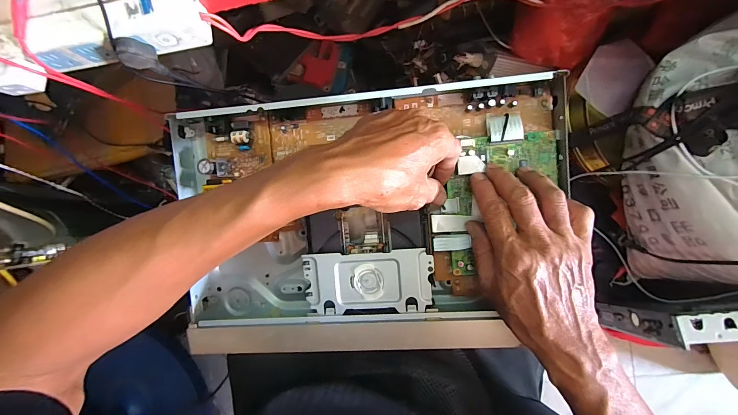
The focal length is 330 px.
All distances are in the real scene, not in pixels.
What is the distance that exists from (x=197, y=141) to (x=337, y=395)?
330 mm

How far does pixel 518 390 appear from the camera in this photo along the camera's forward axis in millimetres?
390

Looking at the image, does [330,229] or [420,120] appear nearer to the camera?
[420,120]

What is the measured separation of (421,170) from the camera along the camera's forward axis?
26.7 centimetres

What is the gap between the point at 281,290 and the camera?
0.401 meters

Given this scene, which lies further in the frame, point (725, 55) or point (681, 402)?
point (681, 402)

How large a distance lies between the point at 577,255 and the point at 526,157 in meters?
0.109

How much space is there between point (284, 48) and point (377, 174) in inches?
20.86

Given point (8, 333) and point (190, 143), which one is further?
point (190, 143)

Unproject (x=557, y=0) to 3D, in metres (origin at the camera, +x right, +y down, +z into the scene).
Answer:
(0.262, -0.288, 0.465)

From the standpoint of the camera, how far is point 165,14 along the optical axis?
0.309 meters

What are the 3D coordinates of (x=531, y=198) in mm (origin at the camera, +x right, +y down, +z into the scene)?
(142, -8, 292)

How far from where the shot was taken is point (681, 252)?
1.556 feet

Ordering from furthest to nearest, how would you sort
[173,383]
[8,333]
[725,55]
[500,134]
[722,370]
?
1. [722,370]
2. [173,383]
3. [725,55]
4. [500,134]
5. [8,333]

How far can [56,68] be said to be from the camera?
1.127 ft

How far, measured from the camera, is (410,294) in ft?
1.147

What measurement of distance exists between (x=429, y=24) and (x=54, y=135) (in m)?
0.689

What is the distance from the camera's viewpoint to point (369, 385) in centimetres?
35.0

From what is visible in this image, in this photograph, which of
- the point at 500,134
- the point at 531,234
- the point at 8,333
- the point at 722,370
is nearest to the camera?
the point at 8,333

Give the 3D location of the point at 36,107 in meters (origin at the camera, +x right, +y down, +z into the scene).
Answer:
(-0.560, -0.169, 0.564)

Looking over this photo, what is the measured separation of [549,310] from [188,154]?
411mm

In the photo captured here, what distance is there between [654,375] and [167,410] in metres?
1.096

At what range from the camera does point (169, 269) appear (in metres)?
0.220
